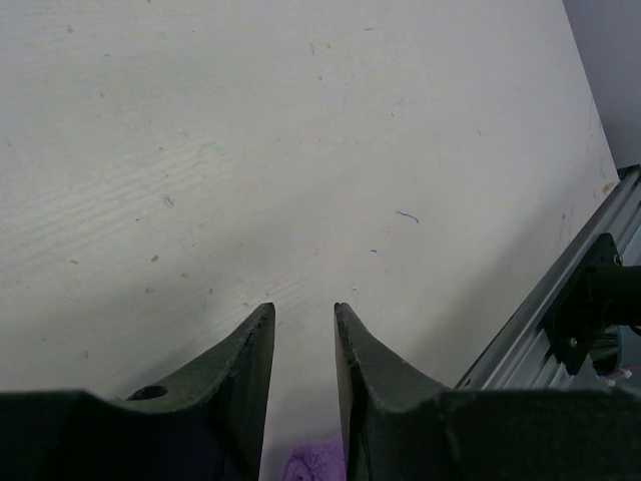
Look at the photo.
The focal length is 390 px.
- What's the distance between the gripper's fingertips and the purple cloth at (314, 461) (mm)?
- 113 mm
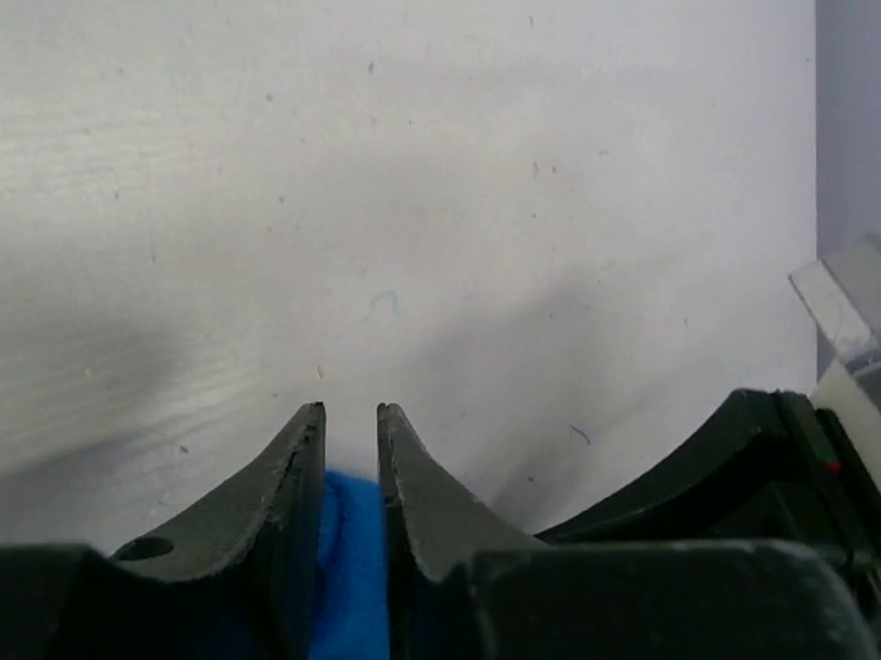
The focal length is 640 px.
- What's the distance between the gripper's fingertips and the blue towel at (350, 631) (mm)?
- 94 mm
